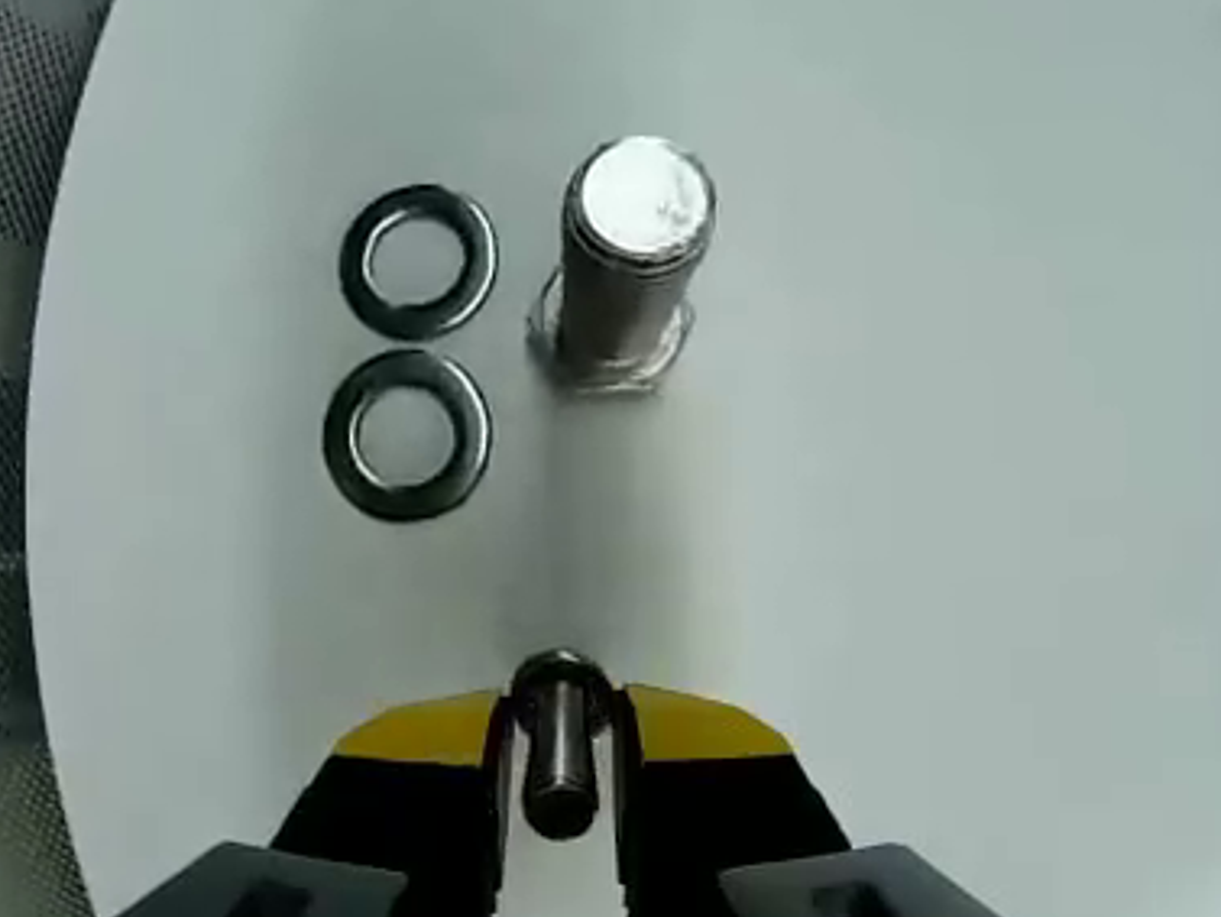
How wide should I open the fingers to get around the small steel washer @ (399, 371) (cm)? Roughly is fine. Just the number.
4
